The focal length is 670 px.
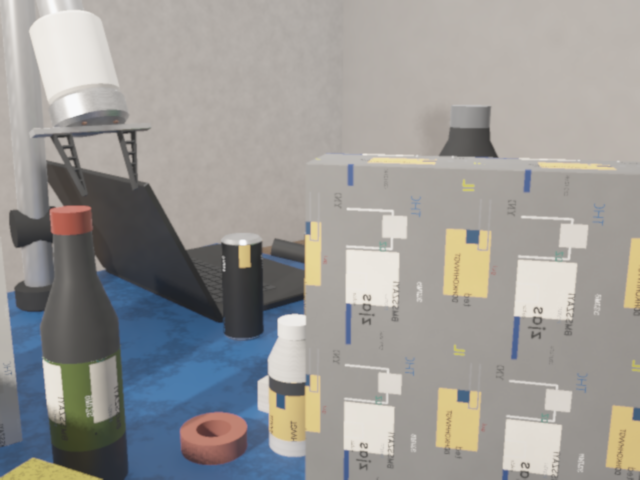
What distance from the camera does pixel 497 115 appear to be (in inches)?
136.00

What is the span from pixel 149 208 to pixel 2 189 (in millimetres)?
2564

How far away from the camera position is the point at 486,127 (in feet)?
1.648

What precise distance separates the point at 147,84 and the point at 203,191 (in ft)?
2.168

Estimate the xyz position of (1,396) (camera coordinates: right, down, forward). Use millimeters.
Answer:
(-288, 142, 608)

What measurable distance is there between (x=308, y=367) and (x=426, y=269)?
3.64 inches

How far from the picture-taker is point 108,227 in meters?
1.020

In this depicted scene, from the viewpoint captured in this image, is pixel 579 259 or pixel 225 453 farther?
pixel 225 453

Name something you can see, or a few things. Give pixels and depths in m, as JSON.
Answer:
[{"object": "can", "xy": [242, 286], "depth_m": 0.851}]

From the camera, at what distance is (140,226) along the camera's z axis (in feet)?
3.005

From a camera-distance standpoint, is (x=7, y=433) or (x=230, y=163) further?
(x=230, y=163)

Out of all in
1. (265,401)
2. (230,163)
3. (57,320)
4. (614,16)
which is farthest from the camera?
(230,163)

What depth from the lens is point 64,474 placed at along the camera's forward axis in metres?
0.507

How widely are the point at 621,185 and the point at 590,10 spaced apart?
3043mm

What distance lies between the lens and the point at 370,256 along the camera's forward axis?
372 mm

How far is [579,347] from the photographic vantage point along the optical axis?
357 millimetres

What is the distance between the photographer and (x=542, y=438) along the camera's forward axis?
37.3 centimetres

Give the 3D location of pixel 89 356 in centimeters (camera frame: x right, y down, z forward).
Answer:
(-17.9, 9.1, 52.2)
